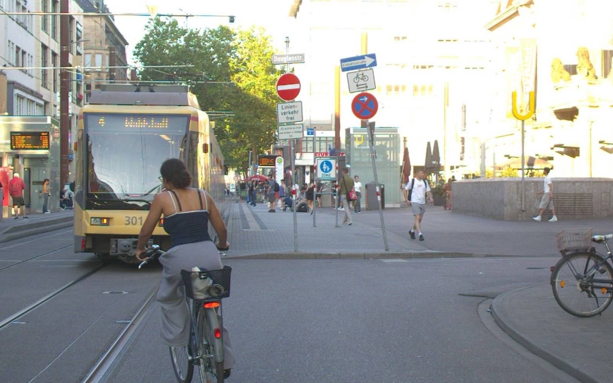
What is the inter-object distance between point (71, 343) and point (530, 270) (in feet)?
42.2

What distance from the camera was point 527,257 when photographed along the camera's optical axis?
28.5m

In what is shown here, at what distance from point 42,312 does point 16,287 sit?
12.0 ft

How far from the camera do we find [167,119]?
943 inches

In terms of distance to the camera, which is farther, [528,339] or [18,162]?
[18,162]

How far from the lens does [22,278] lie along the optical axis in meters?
21.9

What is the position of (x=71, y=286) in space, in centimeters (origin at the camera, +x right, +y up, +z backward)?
(-360, -145, -2031)

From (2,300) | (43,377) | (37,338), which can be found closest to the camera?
(43,377)

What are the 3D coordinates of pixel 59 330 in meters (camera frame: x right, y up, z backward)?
(-2.62, -1.46, -14.08)

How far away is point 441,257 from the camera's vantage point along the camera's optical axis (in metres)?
27.9

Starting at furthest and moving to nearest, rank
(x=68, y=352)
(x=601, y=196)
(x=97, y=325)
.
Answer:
(x=601, y=196) > (x=97, y=325) > (x=68, y=352)

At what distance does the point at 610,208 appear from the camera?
46.6 m

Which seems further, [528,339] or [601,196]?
[601,196]

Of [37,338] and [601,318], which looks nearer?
[37,338]

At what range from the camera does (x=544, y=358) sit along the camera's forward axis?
40.6 ft

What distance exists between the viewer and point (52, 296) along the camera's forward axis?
732 inches

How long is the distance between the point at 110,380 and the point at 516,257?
19.2m

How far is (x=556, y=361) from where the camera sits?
11987 millimetres

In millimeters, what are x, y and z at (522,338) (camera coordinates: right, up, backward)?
(2239, -1515, -13778)

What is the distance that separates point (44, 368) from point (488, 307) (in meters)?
7.61

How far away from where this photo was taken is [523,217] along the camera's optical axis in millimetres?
46442

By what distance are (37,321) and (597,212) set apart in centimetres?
3395

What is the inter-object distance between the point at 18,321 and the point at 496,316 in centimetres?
567
